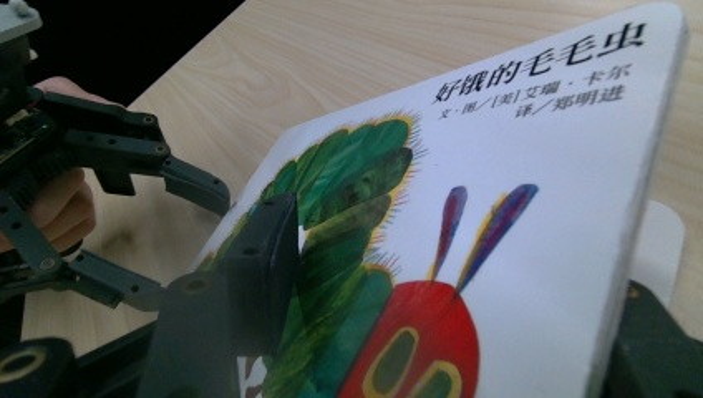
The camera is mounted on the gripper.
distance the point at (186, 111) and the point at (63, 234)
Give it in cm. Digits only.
15.4
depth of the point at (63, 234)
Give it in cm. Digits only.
21.7
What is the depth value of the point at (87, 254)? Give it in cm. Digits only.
15.4
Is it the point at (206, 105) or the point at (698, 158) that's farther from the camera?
point at (206, 105)
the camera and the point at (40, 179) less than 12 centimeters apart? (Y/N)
N
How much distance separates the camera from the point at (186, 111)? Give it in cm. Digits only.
33.0
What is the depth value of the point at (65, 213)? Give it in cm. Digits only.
21.0
